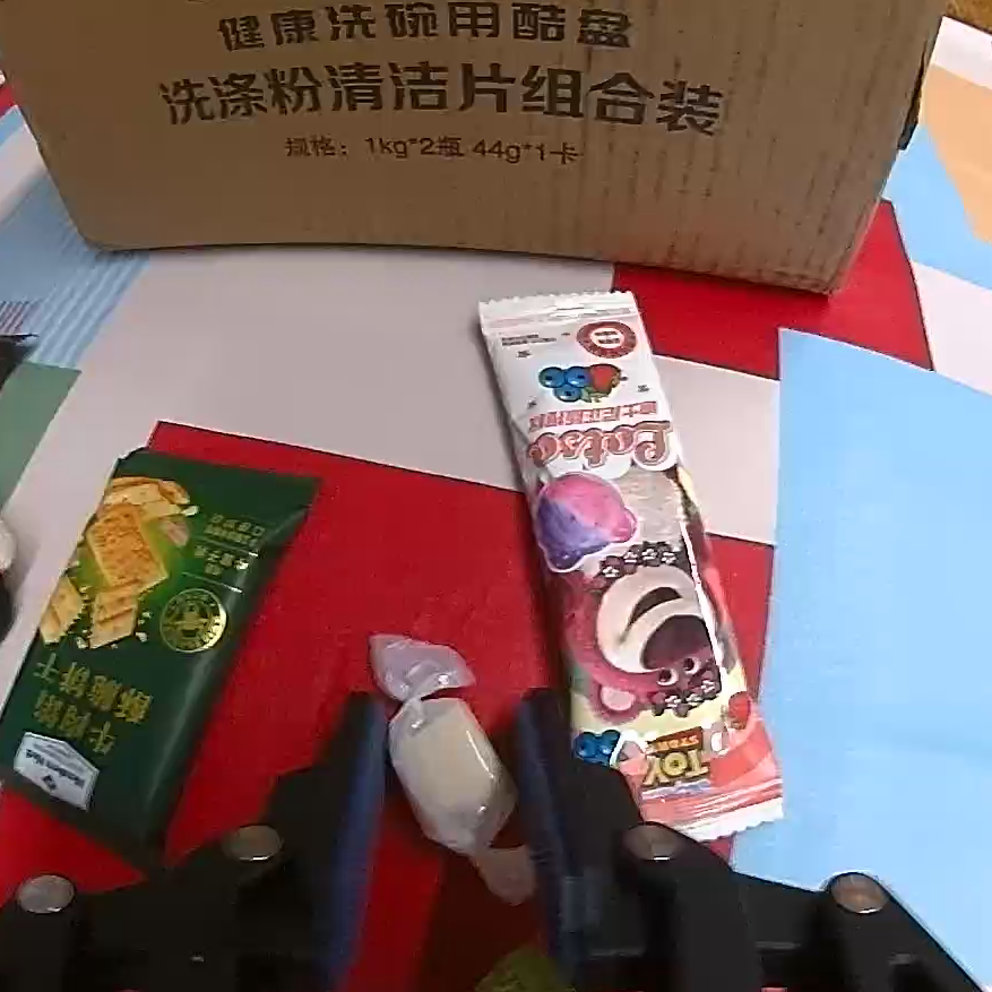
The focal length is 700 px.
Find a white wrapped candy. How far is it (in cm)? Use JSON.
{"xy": [451, 764], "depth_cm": 11.5}
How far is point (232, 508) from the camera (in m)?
0.147
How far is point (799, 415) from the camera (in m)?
0.155
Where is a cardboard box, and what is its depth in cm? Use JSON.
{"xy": [451, 6], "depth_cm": 11.6}
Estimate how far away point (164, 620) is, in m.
0.133
